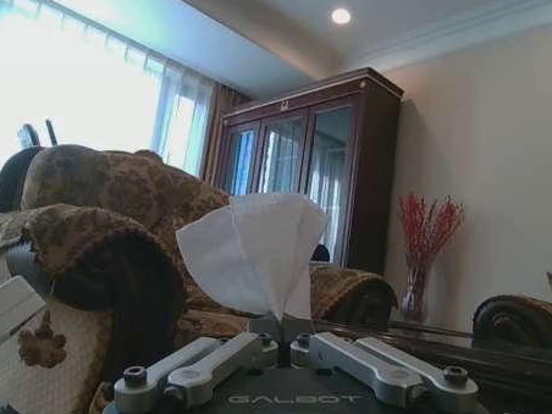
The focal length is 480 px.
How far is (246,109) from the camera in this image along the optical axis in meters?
3.957

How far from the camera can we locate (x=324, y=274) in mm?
1670

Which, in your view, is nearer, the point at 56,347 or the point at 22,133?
the point at 56,347

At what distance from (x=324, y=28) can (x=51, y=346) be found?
125.40 inches

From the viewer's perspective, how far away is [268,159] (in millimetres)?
3750

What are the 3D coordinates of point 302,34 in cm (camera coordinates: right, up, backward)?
(19.3, 130.2, -365.2)

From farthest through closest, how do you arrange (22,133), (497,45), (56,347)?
(497,45), (22,133), (56,347)

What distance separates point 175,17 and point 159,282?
2.676 m

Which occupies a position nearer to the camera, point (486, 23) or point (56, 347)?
point (56, 347)

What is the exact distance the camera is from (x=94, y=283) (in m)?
0.994

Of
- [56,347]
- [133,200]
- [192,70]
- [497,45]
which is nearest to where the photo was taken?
[56,347]

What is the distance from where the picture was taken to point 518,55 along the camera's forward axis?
2.884 metres

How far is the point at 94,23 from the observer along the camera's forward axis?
3.558 meters

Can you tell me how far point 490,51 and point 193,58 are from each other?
7.139 feet

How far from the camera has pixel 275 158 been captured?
3.685 metres

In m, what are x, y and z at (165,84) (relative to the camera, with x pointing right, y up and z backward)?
(-0.931, 1.023, -3.987)

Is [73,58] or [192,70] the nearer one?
[73,58]

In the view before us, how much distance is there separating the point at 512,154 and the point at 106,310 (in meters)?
2.486

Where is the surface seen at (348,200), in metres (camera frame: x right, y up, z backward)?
(0.448, 0.036, -3.011)

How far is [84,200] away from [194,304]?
497 mm

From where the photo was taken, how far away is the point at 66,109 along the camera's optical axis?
3.424 meters

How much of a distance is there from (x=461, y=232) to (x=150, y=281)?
89.26 inches

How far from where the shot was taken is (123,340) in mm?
1024
